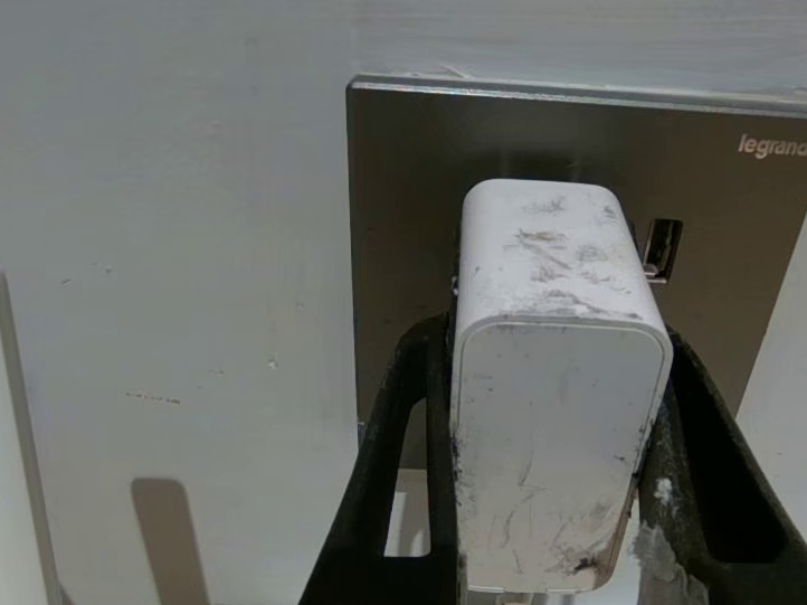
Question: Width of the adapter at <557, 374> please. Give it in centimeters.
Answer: Approximately 3.0 cm

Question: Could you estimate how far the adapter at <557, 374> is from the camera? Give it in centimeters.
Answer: Approximately 10.0 cm

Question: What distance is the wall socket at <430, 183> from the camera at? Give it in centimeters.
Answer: Approximately 14.2 cm

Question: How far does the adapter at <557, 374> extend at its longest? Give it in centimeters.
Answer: Approximately 7.1 cm

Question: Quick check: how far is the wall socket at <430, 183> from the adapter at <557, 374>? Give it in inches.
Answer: Approximately 2.3 in

